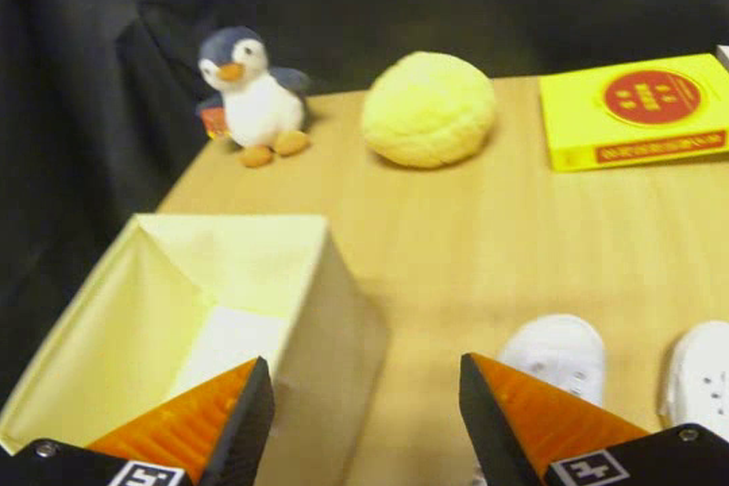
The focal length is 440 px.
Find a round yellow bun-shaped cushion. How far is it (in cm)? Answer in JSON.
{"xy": [428, 110], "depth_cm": 47.1}
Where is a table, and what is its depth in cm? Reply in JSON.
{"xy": [627, 247], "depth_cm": 35.6}
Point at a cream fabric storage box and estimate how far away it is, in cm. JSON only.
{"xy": [301, 315], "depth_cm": 22.8}
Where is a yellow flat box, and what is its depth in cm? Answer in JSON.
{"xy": [647, 110], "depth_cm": 41.7}
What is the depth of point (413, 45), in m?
0.747
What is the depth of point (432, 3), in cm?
67.3
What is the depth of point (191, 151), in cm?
106.9
